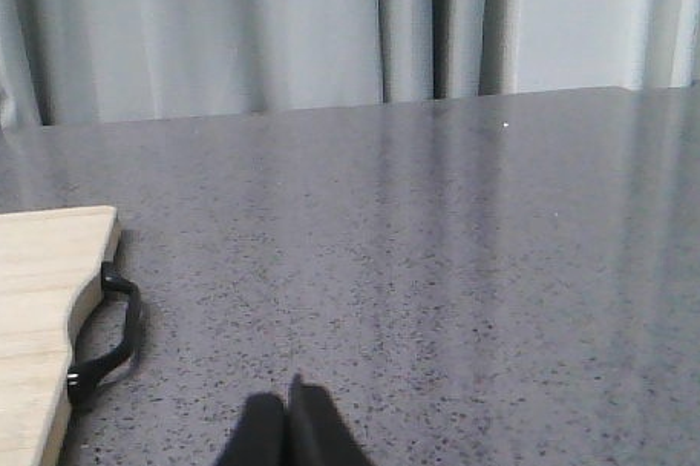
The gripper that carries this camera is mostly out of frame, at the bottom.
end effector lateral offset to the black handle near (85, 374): left 8 cm
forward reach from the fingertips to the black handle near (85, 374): 16 cm
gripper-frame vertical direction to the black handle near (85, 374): down
